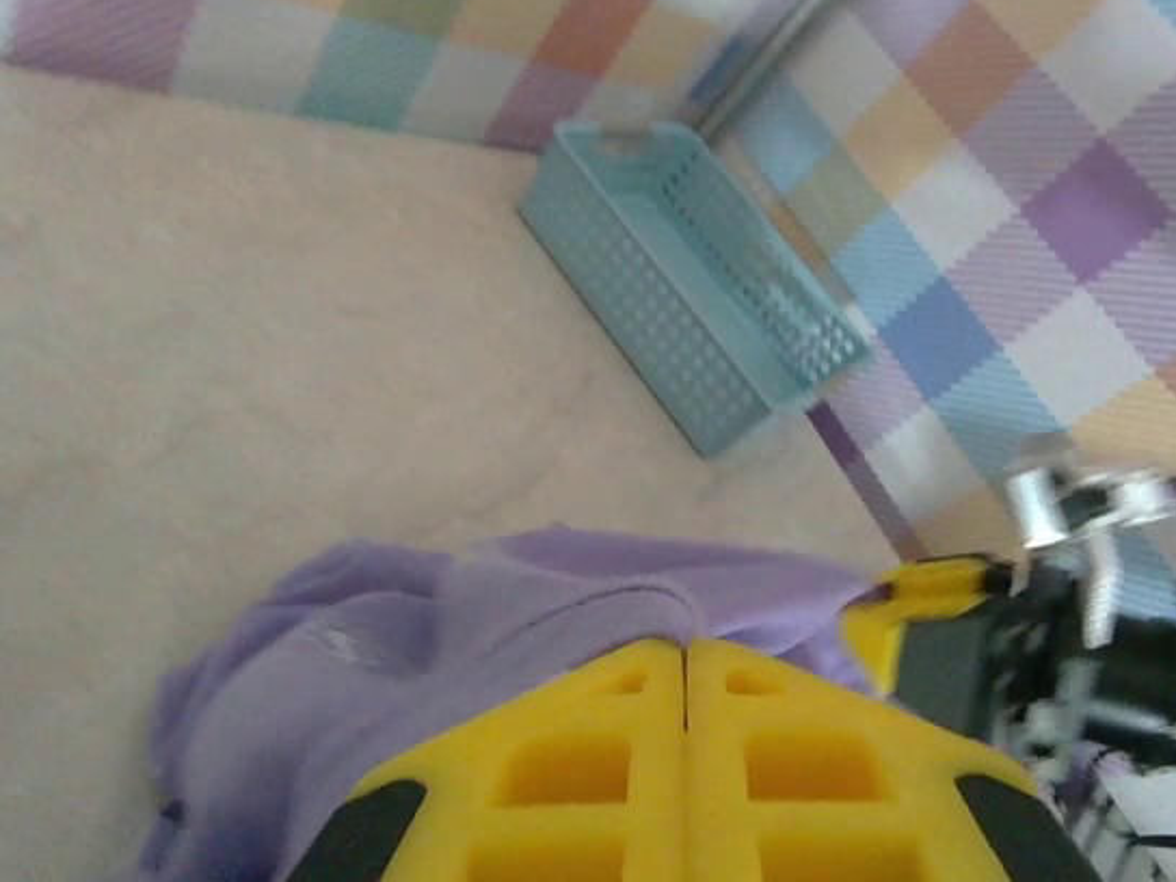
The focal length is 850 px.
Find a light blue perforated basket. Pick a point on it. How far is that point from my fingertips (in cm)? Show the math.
Where the fingertips would meet: pixel (686, 687), depth ≈ 9.3 cm
Light blue perforated basket: pixel (770, 342), depth ≈ 82.5 cm
Forward = object depth - fingertip depth = 82.5 - 9.3 = 73.2 cm
Right of the fingertips ≈ 8.8 cm
Down from the fingertips ≈ -5.8 cm
Distance = √(forward² + right² + down²) = √(73.2² + 8.8² + (-5.8)²) = 74.0 cm
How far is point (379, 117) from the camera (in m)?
0.680
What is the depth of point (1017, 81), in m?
0.740
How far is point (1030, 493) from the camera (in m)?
0.335
